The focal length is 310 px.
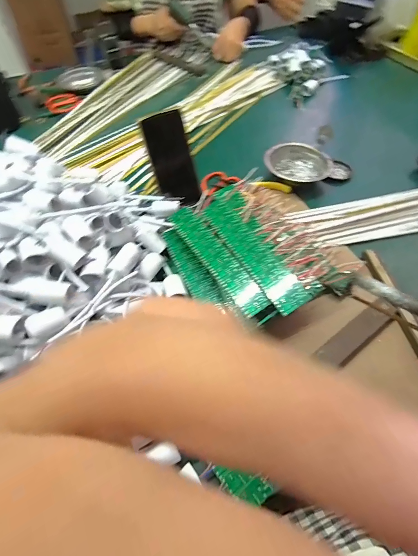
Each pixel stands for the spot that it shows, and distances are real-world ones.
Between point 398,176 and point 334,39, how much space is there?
470 millimetres

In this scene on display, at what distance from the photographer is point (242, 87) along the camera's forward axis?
787mm

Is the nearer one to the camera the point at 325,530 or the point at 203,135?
the point at 325,530

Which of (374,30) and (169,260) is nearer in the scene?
(169,260)

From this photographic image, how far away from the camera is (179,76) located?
849 millimetres

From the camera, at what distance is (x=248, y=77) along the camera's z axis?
2.644 feet

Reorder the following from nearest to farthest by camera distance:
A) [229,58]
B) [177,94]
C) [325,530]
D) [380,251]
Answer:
[325,530] < [380,251] < [177,94] < [229,58]

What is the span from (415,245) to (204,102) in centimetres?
58.2

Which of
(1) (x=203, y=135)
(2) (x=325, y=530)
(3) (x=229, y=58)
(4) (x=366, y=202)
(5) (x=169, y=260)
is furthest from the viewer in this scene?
(3) (x=229, y=58)

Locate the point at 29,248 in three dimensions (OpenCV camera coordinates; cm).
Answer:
(-22.6, -3.9, 38.5)

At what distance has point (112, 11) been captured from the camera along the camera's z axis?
93.5 cm

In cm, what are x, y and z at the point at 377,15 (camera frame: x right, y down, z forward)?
(45.7, -71.3, 80.0)

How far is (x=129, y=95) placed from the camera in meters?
0.794

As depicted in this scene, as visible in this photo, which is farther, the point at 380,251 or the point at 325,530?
the point at 380,251

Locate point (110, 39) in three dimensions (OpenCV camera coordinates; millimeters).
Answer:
(-269, -655, 808)

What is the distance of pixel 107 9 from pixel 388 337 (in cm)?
120.7

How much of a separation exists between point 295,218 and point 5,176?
45.3 centimetres

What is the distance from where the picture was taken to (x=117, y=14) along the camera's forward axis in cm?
98.4

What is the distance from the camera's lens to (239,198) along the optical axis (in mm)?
456

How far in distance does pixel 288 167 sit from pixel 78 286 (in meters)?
0.466

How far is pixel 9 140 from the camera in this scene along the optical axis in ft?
1.496

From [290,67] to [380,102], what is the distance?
0.935ft

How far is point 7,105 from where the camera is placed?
0.698 meters
